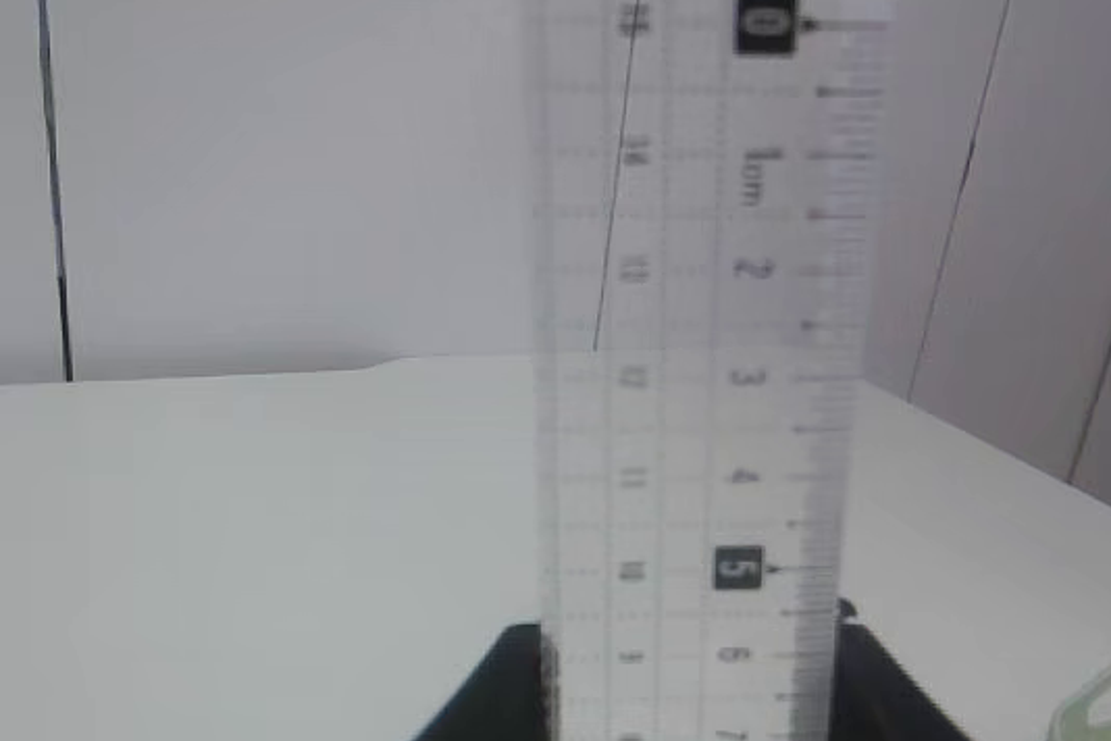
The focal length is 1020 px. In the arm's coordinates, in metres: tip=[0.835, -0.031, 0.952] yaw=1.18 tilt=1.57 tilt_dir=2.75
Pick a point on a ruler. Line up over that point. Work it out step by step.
Ruler: pixel (698, 467)
Spot straight below the gripper: (686, 698)
Error right in the image ~ -0.004 m
Error up in the image ~ -0.006 m (measured parallel to the ground, though from here the point appears above the landing spot)
Image right, in the arm's axes = (cos(yaw), sin(yaw)) = (cos(1.18), sin(1.18)) = (0.381, 0.925)
Image up, in the arm's axes = (-sin(yaw), cos(yaw)) = (-0.925, 0.381)
Move = error right * image right + error up * image up = -0.004 * (0.381, 0.925) + (-0.006) * (-0.925, 0.381) = (0.004, -0.006) m
Target = tip + move = (0.835, -0.031) + (0.004, -0.006) = (0.839, -0.037) m
Distance to move = sqrt(0.004**2 + (-0.006)**2) = 0.007 m
Lined up before moving (within 0.02 m)? 0.007 < 0.02, so yes
